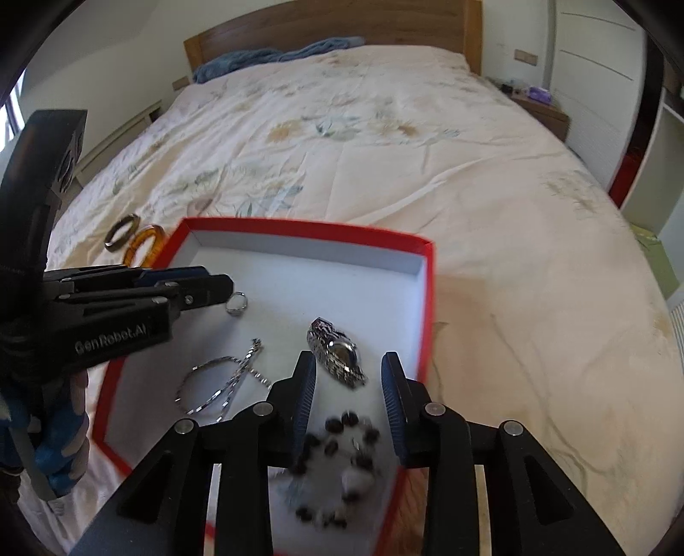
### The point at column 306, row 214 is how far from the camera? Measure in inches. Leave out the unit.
8.9

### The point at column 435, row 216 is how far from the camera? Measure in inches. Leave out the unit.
8.2

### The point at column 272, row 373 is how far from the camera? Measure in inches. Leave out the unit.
6.3

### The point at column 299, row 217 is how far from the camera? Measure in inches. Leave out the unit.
8.9

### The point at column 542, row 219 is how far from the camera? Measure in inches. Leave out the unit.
7.6

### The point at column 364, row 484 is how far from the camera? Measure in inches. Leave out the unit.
4.6

